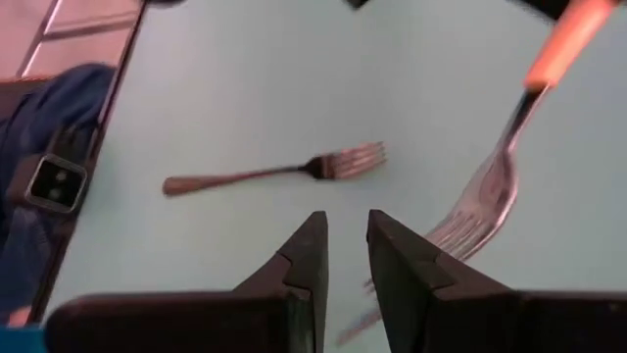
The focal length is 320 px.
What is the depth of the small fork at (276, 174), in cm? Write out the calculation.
Physical size ~ 20.6 cm
Edge pixels: (164, 194), (385, 155)
Size in the image = sqrt((385 - 164)**2 + (194 - 155)**2) = 224 px
Depth = focal length * physical size / size in the image = 320 * 20.6 / 224 = 29.4 cm
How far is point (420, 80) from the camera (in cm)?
29.1
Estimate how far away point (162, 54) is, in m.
0.378
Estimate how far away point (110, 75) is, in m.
0.383
